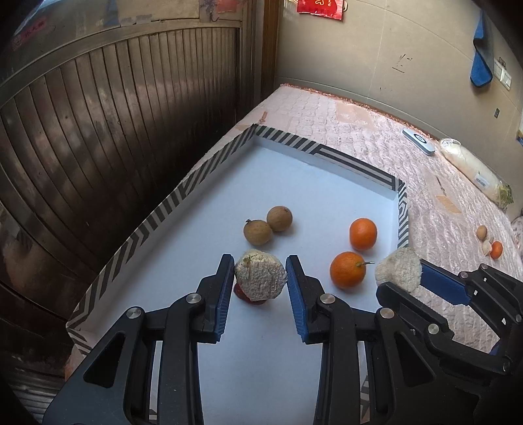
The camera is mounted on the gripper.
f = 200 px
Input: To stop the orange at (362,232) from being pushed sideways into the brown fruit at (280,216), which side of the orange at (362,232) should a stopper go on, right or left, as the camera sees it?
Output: left
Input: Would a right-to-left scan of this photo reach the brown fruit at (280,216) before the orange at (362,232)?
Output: no
